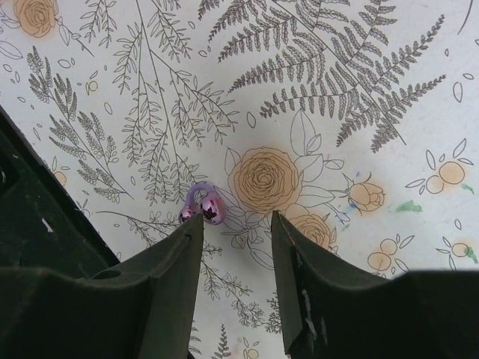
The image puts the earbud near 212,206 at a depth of 16.9 centimeters.
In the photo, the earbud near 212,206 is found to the left of the gripper.
